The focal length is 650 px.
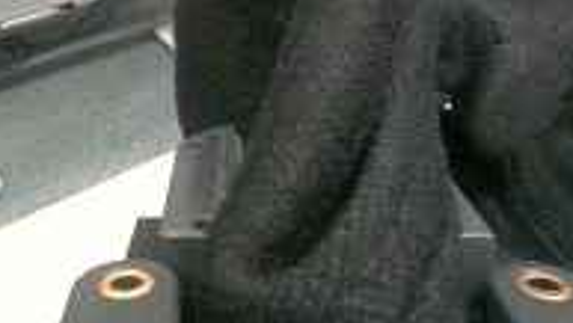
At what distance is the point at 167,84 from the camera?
1.90m

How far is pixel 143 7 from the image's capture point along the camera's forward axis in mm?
2317

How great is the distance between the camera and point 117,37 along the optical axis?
211.6 cm

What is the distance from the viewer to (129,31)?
6.988ft

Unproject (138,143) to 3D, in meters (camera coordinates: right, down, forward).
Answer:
(-0.388, -0.046, 1.655)

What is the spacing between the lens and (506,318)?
0.236ft

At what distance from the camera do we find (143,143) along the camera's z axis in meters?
1.66

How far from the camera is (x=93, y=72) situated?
1.94 m

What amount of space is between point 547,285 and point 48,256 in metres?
0.50

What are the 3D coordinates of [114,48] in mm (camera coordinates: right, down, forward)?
(-564, -368, 2072)

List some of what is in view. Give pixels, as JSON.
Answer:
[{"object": "thick black knit", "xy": [351, 194]}]

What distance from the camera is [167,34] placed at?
2120 millimetres

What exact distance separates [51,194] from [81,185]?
0.07 m

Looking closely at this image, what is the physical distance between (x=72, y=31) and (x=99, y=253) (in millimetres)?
1799
